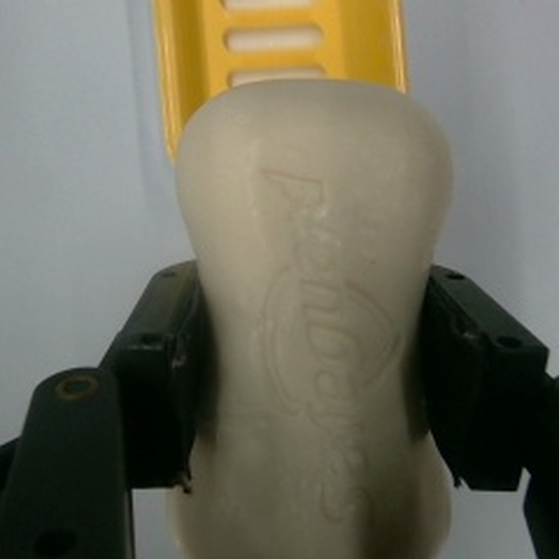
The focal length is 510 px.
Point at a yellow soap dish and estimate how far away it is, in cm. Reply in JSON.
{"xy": [229, 40], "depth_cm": 21.3}
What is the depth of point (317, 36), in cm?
21.6
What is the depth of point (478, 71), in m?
0.23
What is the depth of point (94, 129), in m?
0.22
